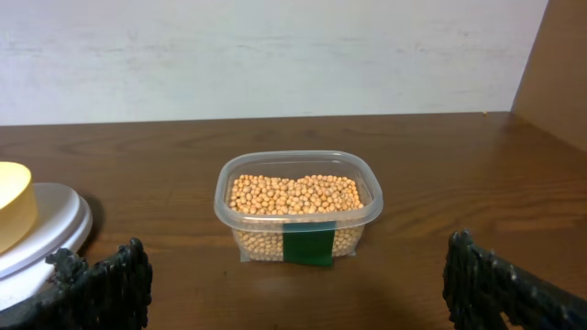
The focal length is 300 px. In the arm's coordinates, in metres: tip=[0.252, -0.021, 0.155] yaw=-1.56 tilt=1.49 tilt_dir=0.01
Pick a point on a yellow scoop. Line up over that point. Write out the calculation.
Yellow scoop: pixel (19, 211)
Spot straight below the gripper: below the picture
Gap right in the picture ≈ -0.240 m
Gap up in the picture ≈ 0.138 m
Picture right, in the arm's axes = (cos(yaw), sin(yaw)) = (cos(-1.56), sin(-1.56)) = (0.011, -1.000)
Picture up, in the arm's axes = (-sin(yaw), cos(yaw)) = (1.000, 0.011)
Move = gap right × picture right + gap up × picture up = -0.240 × (0.011, -1.000) + 0.138 × (1.000, 0.011) = (0.135, 0.242) m
Target = tip + move = (0.252, -0.021) + (0.135, 0.242) = (0.387, 0.221) m
Length of the move = √(0.135² + 0.242²) = 0.277 m
Lined up before the move (within 0.02 m)? 0.277 ≥ 0.02, so no
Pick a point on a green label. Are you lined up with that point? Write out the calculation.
Green label: pixel (306, 243)
Spot straight below the gripper: below the picture
Gap right in the picture ≈ 0.012 m
Gap up in the picture ≈ 0.138 m
Picture right, in the arm's axes = (cos(yaw), sin(yaw)) = (cos(-1.56), sin(-1.56)) = (0.011, -1.000)
Picture up, in the arm's axes = (-sin(yaw), cos(yaw)) = (1.000, 0.011)
Move = gap right × picture right + gap up × picture up = 0.012 × (0.011, -1.000) + 0.138 × (1.000, 0.011) = (0.138, -0.010) m
Target = tip + move = (0.252, -0.021) + (0.138, -0.010) = (0.390, -0.031) m
Length of the move = √(0.138² + (-0.010)²) = 0.138 m
Lined up (within 0.02 m)? 0.138 ≥ 0.02, so no
